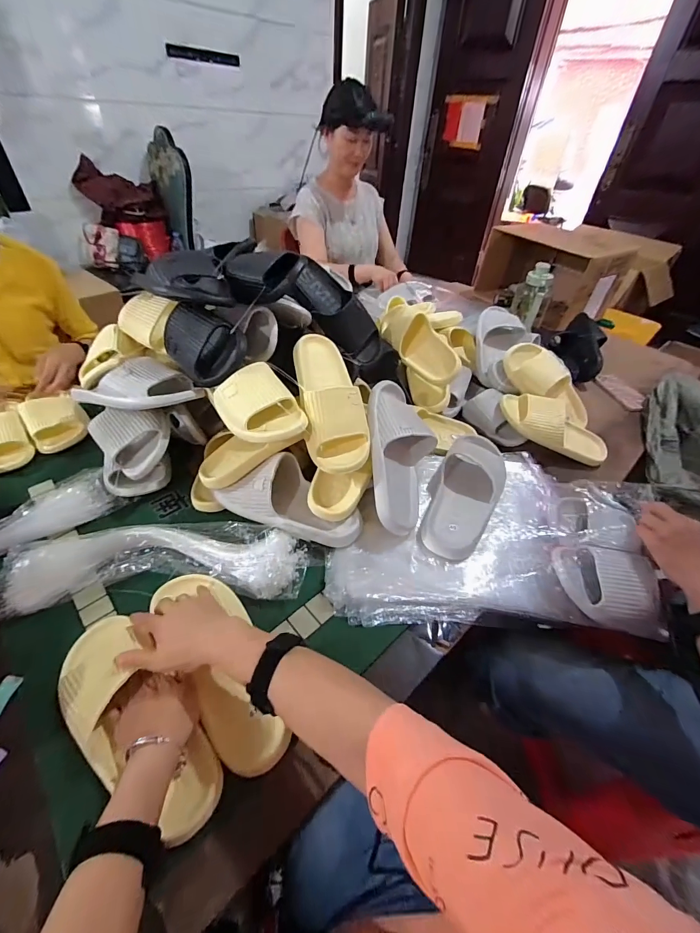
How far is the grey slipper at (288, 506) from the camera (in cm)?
60.3
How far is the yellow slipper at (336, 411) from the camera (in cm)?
60.5
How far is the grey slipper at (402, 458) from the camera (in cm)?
64.2
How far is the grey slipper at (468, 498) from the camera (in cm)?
66.0
